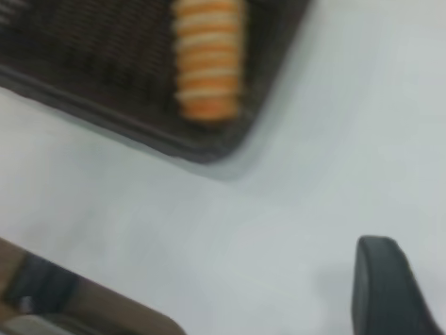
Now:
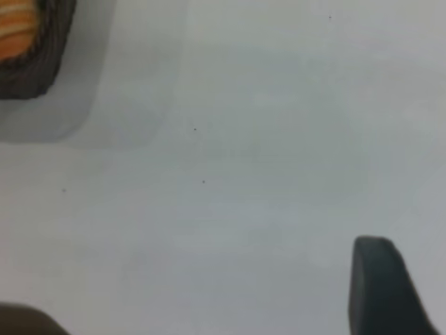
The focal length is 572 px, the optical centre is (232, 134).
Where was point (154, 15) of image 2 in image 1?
[344, 83]
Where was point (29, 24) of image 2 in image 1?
[230, 91]
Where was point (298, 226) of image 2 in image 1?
out of view
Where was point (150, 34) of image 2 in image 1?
[335, 103]
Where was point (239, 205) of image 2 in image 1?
hidden
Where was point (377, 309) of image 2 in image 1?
on the gripper
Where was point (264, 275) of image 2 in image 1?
out of view
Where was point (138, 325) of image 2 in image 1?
out of view
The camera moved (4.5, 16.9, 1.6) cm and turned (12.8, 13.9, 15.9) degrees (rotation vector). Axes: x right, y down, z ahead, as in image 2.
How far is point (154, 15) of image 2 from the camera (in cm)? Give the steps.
In image 1: (344, 83)
Lens distortion: small
Corrected for the turn = (344, 83) rotated by (-12.8, -13.9, -15.9) degrees = (205, 201)
Parallax in y = 201 − 15 = 186 px
Pixels from centre = 201 − 134 = 67 px
Depth = (focal length × move down − pixels from centre × move ahead) ÷ parallax = (572 × 16.9 − 67 × 1.6) ÷ 186 = (9666.8 − 107.2) ÷ 186 = 9559.6 ÷ 186 = 51.4 cm
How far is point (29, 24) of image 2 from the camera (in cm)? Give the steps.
In image 1: (230, 91)
Lens distortion: small
Corrected for the turn = (230, 91) rotated by (-12.8, -13.9, -15.9) degrees = (95, 241)
Parallax in y = 241 − 24 = 217 px
Pixels from centre = 241 − 134 = 107 px
Depth = (focal length × move down − pixels from centre × move ahead) ÷ parallax = (572 × 16.9 − 107 × 1.6) ÷ 217 = (9666.8 − 171.2) ÷ 217 = 9495.6 ÷ 217 = 43.8 cm
